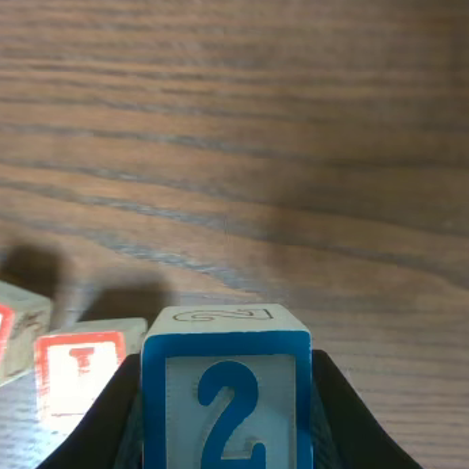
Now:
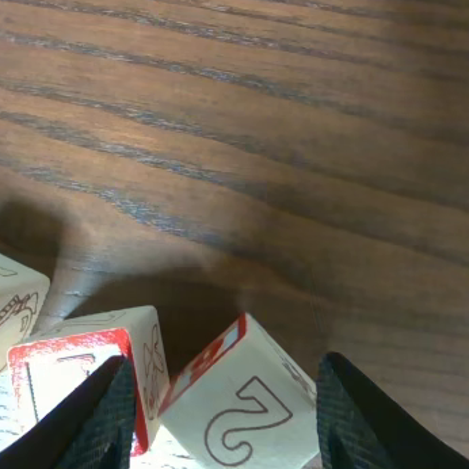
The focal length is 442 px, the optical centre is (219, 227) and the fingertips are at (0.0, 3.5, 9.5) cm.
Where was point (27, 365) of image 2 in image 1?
[48, 353]
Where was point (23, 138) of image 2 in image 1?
[24, 200]
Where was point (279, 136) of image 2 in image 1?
[209, 177]
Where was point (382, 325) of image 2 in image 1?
[300, 309]
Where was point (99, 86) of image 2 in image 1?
[75, 155]
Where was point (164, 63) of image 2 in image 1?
[121, 134]
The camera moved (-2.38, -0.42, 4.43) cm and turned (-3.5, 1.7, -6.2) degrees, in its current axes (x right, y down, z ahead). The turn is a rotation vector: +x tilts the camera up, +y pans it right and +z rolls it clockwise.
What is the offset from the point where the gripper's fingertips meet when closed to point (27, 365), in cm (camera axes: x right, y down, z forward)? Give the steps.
Same point in image 1: (48, 353)
Lens distortion: small
Without the rotation = (48, 353) rotated by (3.5, -1.7, 6.2) degrees = (24, 306)
Disparity in y = 306 − 365 = -59 px
Pixels from centre = 306 − 227 = 79 px
Depth = (focal length × move down − pixels from centre × move ahead) ÷ disparity = (442 × (-0.42) − 79 × 4.43) ÷ (-59) = (-185.64 − 349.97) ÷ (-59) = -535.61 ÷ (-59) = 9.1 cm
Right of the camera = (x − centre x) × depth ÷ focal length = (27 − 219) × 9.1 ÷ 442 = -4.0 cm
Down from the camera = (y − centre y) × depth ÷ focal length = (365 − 227) × 9.1 ÷ 442 = 2.8 cm
From the fingertips = (right, down, depth) − fingertips = (-4.0, 2.8, 9.1) − (0.0, 3.5, 9.5) = (-4.0, -0.7, -0.4) cm
Between the fingers? maybe
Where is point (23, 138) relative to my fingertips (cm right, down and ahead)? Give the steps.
Same point in image 1: (24, 200)
Lens distortion: small
Without the rotation = (24, 200) rotated by (3.5, -1.7, 6.2) degrees = (12, 150)
Disparity in y = 150 − 138 = 12 px
Pixels from centre = 150 − 227 = -77 px
Depth = (focal length × move down − pixels from centre × move ahead) ÷ disparity = (442 × (-0.42) − (-77) × 4.43) ÷ 12 = (-185.64 − (-341.11)) ÷ 12 = 155.47 ÷ 12 = 13.0 cm
Right of the camera = (x − centre x) × depth ÷ focal length = (23 − 219) × 13.0 ÷ 442 = -5.8 cm
Down from the camera = (y − centre y) × depth ÷ focal length = (138 − 227) × 13.0 ÷ 442 = -2.6 cm
From the fingertips = (right, down, depth) − fingertips = (-5.8, -2.6, 13.0) − (0.0, 3.5, 9.5) = (-5.8, -6.1, 3.5) cm
Between the fingers? no
